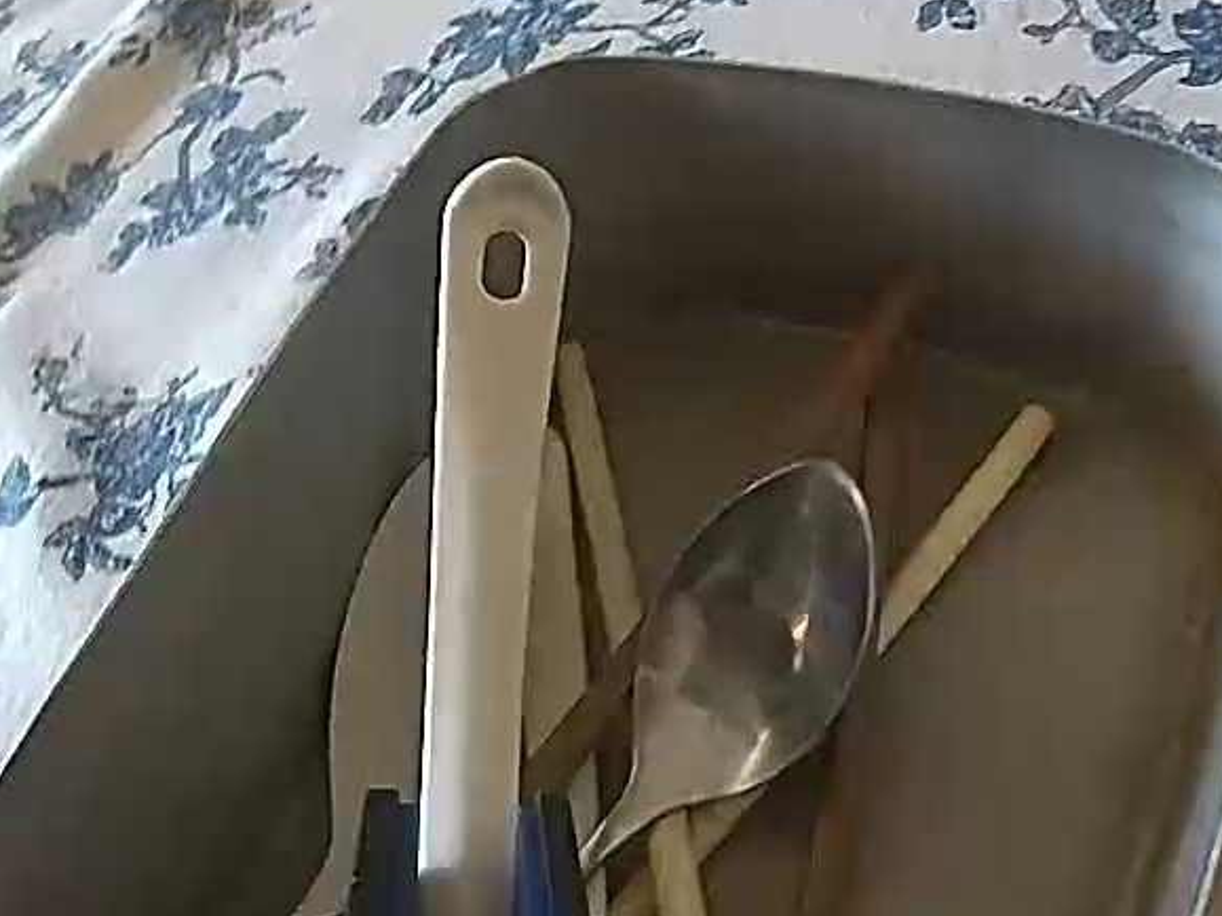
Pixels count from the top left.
Along its longest axis, how long is the metal spoon near 758,632? -> 0.047 m
How far back from the lens is the metal spoon near 758,632? -> 0.154 m
